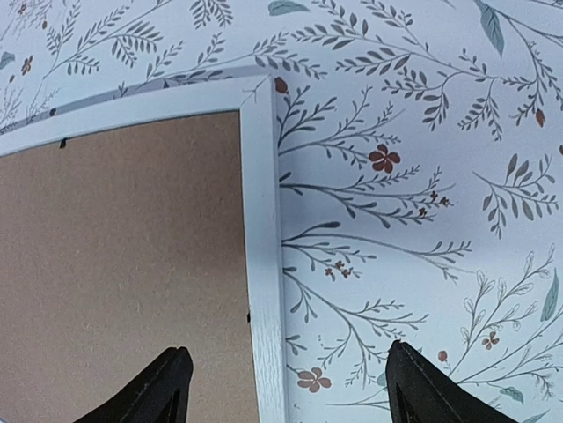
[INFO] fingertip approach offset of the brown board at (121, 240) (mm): 66
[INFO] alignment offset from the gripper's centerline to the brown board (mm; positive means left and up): (90, 9)
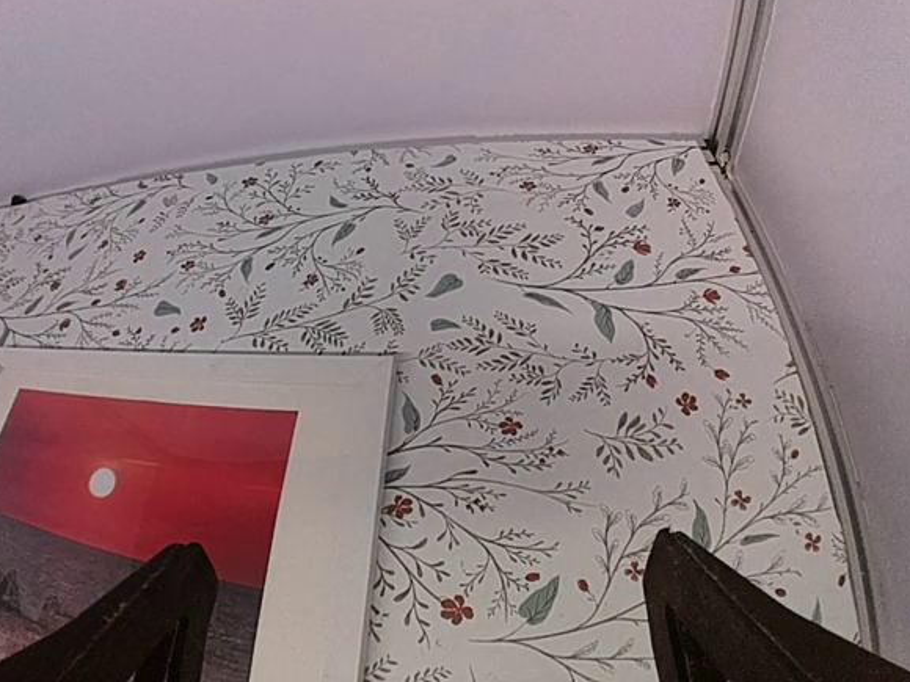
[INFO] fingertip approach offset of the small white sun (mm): 201
